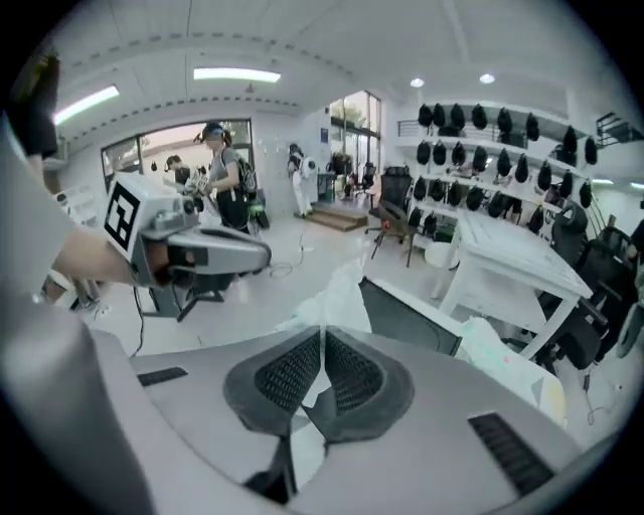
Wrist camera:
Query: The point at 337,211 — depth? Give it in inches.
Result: approximately 127.9 inches
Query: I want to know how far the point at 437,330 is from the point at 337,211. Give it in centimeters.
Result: approximately 320.3 centimeters
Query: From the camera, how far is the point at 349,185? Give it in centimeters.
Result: approximately 503.2 centimeters
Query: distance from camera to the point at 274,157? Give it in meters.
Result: approximately 3.340 meters
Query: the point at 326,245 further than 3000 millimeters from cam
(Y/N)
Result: N
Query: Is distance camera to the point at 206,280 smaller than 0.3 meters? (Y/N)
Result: Y
